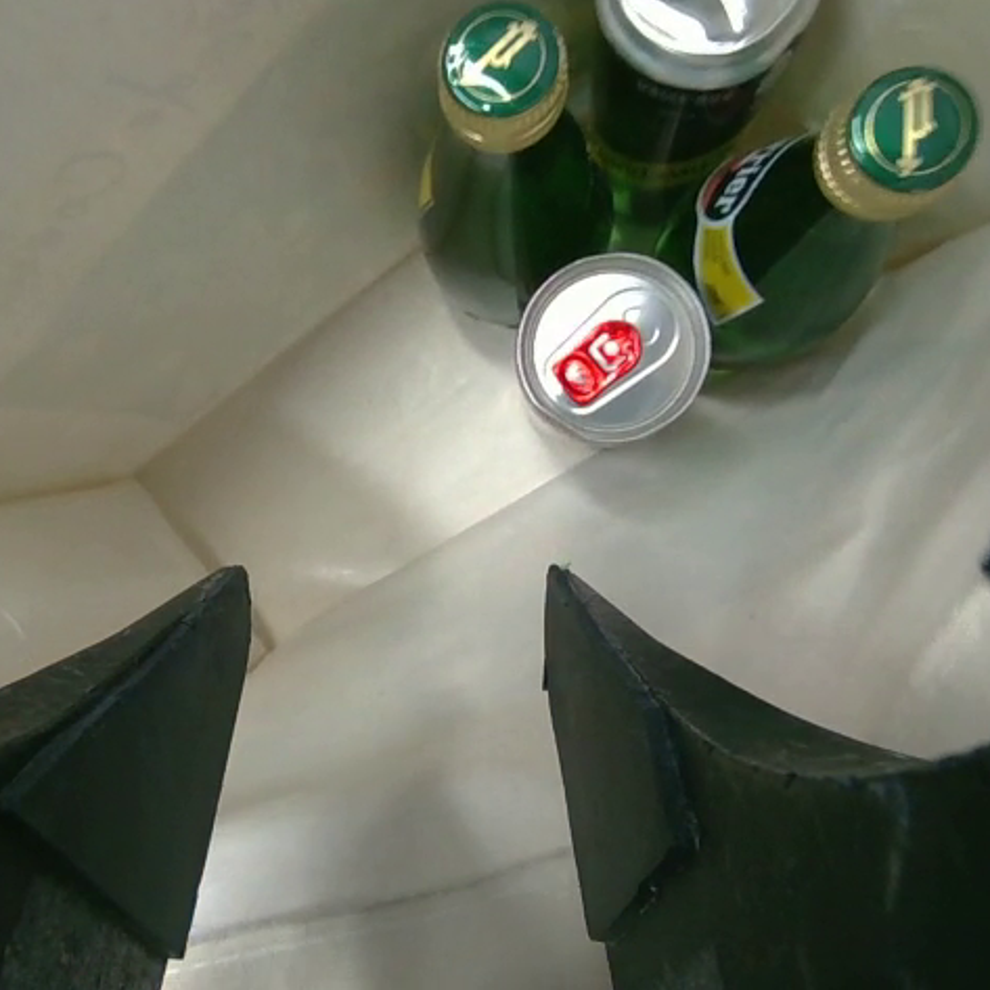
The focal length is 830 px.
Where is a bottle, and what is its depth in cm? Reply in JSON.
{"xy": [515, 197], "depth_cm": 22.0}
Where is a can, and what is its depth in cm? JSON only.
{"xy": [612, 333], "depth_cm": 22.4}
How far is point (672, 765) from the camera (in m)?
0.072
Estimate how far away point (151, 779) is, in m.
0.098
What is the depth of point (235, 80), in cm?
20.1
